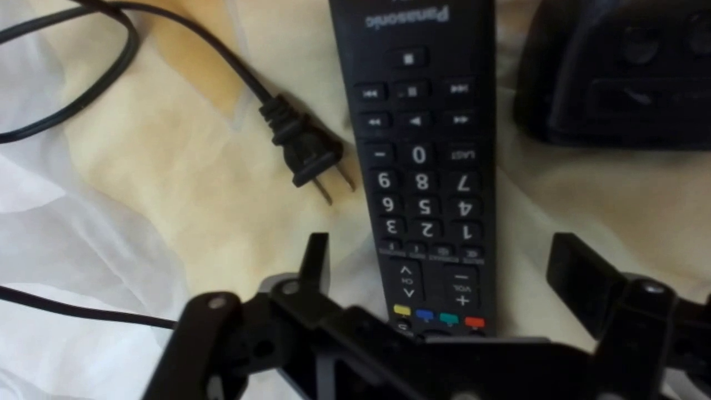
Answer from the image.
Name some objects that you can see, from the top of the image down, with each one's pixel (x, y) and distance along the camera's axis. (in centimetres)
- black plastic device: [632, 74], 11.8 cm
- black remote control: [419, 76], 12.8 cm
- black power cord: [309, 151], 16.7 cm

